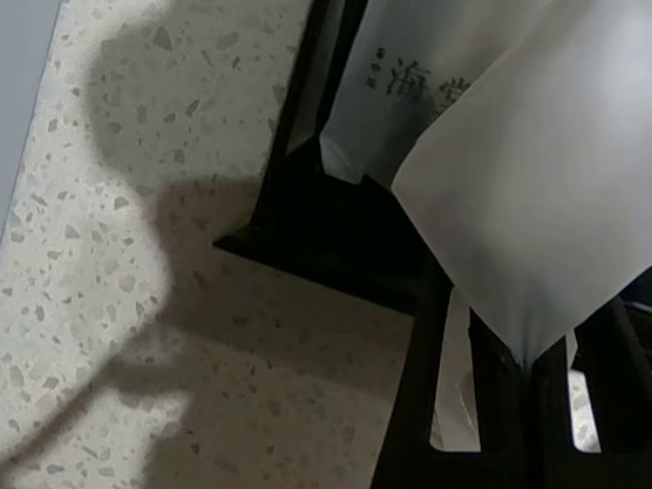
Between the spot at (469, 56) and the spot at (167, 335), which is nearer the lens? The spot at (469, 56) is closer.
